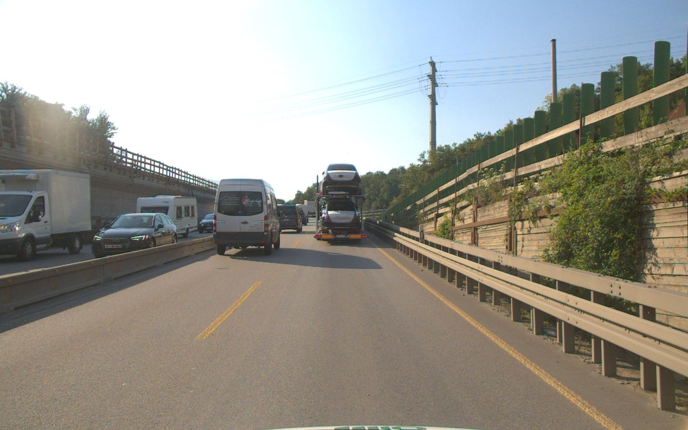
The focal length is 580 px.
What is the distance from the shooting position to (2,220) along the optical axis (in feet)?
57.0

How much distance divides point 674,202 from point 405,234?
55.6 feet

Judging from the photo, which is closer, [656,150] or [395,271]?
[656,150]

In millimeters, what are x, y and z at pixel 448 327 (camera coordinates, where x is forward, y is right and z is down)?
(8052, 1376, 1541)

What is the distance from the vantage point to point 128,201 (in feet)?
153

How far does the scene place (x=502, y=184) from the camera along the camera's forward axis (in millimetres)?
12927

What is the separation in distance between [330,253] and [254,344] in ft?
48.8

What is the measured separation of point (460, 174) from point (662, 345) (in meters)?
14.4

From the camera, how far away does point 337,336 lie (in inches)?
291

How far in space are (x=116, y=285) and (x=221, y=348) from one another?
6.33 metres

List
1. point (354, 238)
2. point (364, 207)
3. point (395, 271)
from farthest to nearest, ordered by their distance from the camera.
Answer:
point (364, 207) > point (354, 238) > point (395, 271)

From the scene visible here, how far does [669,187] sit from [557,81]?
2602 cm

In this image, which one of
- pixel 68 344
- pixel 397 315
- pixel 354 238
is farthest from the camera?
pixel 354 238

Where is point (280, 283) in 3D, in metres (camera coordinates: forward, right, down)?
(12.75, -1.53, 1.52)

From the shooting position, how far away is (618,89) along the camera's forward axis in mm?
9019

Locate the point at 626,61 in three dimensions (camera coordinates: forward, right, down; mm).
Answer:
(8230, 3935, -2040)

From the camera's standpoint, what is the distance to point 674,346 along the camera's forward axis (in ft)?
15.2

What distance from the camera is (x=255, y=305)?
32.4ft

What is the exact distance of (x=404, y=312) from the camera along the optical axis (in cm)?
933

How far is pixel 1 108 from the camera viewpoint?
86.4 ft

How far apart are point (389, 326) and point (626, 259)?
3.20m

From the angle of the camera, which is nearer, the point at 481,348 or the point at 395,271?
the point at 481,348

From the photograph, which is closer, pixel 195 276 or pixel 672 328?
pixel 672 328
